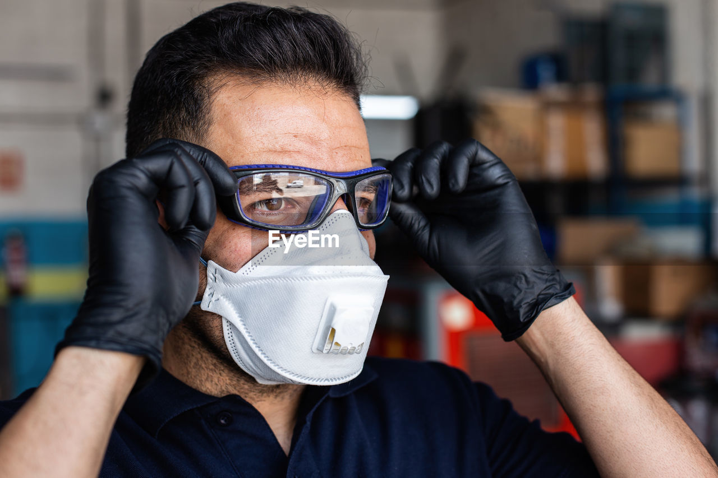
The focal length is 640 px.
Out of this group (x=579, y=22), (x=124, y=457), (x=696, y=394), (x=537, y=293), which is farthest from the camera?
(x=579, y=22)

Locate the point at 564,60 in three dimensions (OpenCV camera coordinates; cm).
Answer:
(159, -139, 497)

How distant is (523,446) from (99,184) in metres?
0.93

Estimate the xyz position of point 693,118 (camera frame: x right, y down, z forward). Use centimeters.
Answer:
(216, -78, 413)

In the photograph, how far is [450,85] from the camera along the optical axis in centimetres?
630

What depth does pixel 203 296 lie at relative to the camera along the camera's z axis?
40.0 inches

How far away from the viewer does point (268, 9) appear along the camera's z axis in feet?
4.14

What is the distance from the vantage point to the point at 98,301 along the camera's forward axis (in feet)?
2.47

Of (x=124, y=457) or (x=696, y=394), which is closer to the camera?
(x=124, y=457)

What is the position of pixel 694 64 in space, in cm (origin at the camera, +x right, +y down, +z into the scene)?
(219, -114, 417)

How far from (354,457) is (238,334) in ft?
1.05

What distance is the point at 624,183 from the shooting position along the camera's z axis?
4.14m

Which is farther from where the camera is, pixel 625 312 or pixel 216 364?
pixel 625 312

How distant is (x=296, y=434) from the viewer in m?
1.11

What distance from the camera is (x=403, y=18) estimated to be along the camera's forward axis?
674 centimetres

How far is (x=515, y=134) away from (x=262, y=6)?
116 inches

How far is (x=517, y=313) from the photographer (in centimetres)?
119

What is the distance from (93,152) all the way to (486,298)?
5.12m

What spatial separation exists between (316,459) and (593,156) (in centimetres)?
362

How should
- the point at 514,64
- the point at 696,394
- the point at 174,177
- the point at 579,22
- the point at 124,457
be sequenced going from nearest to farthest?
the point at 174,177 → the point at 124,457 → the point at 696,394 → the point at 579,22 → the point at 514,64

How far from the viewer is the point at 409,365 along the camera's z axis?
4.55ft

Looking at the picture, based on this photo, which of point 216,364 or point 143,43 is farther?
point 143,43

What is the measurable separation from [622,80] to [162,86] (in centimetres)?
374
